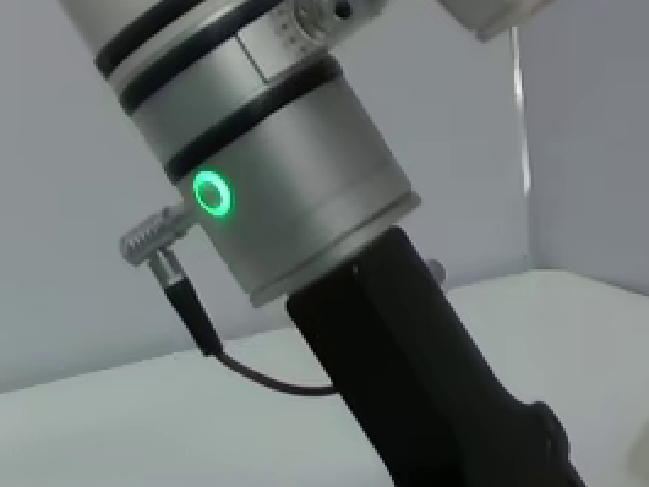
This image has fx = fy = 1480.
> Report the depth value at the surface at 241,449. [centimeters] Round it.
The camera sees the surface at 241,449 at a depth of 76 cm.
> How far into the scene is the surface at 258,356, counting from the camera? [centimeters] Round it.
The surface at 258,356 appears at a camera distance of 91 cm.
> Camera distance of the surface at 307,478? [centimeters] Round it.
The camera sees the surface at 307,478 at a depth of 71 cm.
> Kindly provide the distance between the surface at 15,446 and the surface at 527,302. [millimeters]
The straight-line distance between the surface at 15,446 and the surface at 527,302 is 344 mm.
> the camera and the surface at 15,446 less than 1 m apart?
Yes
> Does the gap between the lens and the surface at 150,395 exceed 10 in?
Yes
